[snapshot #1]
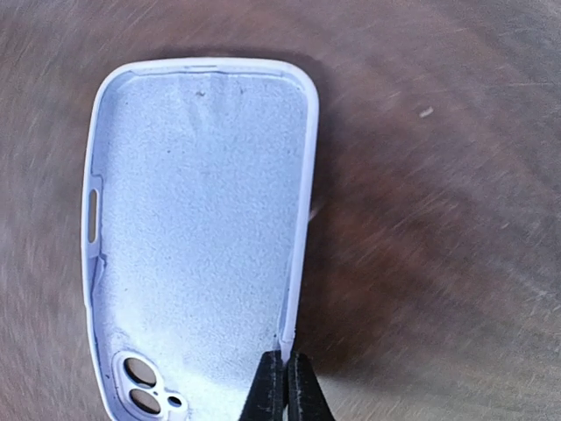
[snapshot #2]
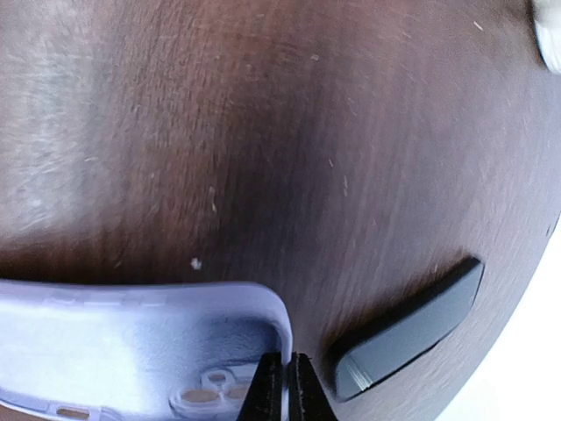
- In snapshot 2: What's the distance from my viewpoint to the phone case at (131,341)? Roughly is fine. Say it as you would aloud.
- Ten centimetres.
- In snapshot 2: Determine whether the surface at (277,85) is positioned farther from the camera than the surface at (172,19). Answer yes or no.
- Yes.
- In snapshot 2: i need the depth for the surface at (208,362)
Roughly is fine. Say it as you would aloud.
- Eleven centimetres.
